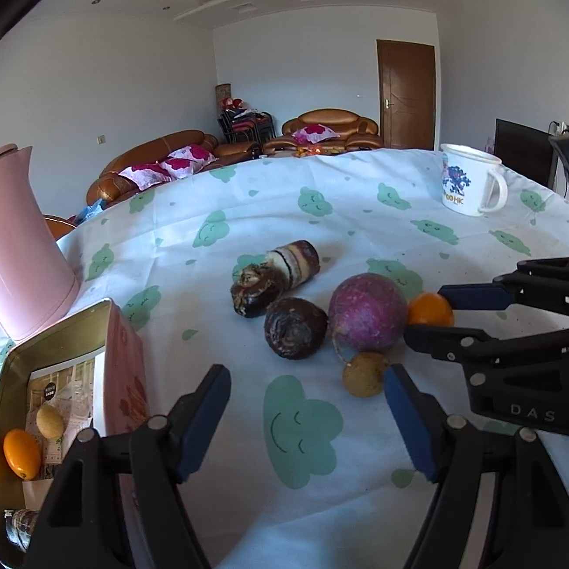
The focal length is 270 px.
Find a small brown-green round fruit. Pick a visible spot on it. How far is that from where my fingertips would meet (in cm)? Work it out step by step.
Where the fingertips would meet: at (305, 369), depth ≈ 13.1 cm
Small brown-green round fruit: at (363, 374), depth ≈ 13.6 cm
Ahead = object depth − fingertip depth = 13.6 − 13.1 = 0.5 cm
Right of the fingertips ≈ 3.1 cm
Down from the fingertips ≈ 0.5 cm
Straight-line distance = √(ahead² + right² + down²) = √(0.5² + 3.1² + 0.5²) = 3.2 cm
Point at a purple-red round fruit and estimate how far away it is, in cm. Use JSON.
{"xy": [368, 305], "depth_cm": 14.7}
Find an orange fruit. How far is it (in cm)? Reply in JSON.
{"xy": [429, 309], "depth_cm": 15.6}
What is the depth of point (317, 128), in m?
2.952
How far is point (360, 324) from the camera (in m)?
0.147
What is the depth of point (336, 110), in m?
3.096
